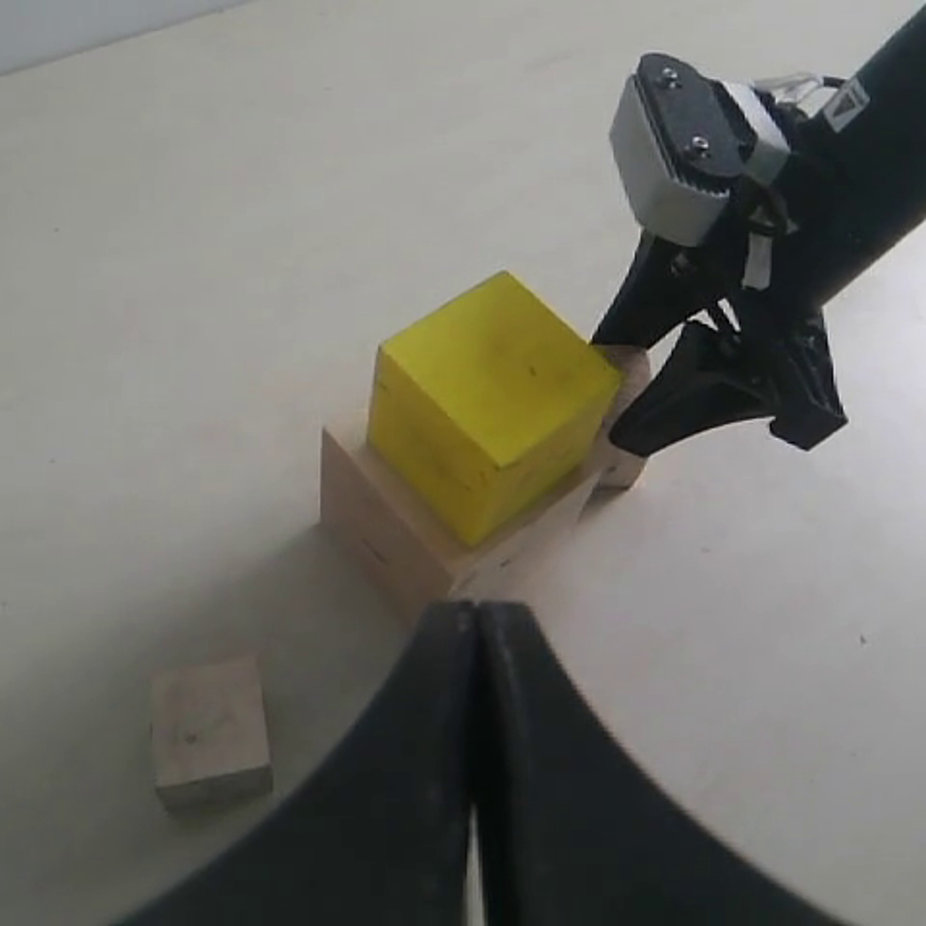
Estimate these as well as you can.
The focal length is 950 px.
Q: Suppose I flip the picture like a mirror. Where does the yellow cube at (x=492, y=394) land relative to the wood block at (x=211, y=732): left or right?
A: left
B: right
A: A
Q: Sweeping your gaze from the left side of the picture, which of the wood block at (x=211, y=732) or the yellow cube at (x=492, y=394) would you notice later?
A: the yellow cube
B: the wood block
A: A
